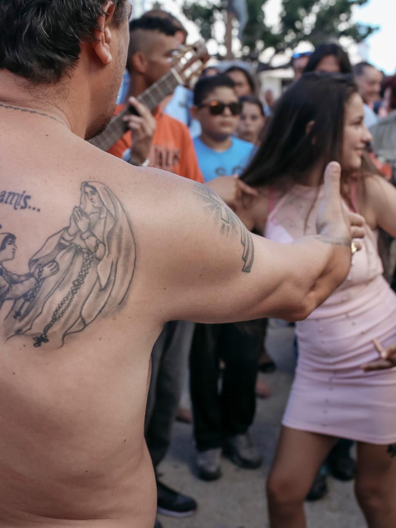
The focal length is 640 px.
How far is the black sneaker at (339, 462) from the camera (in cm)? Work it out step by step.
Opposite edges: (342, 439), (342, 481)
True size parallel to the image plane: about 23.9 cm
Apparent size = 481 - 439 = 42 px
Depth = focal length * true size / apparent size = 640 * 23.9 / 42 = 364.2 cm
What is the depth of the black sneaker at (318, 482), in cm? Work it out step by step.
Opposite edges: (324, 465), (308, 501)
True size parallel to the image plane: about 20.8 cm
Apparent size = sqrt((324 - 308)^2 + (501 - 465)^2) = 39 px
Depth = focal length * true size / apparent size = 640 * 20.8 / 39 = 341.3 cm
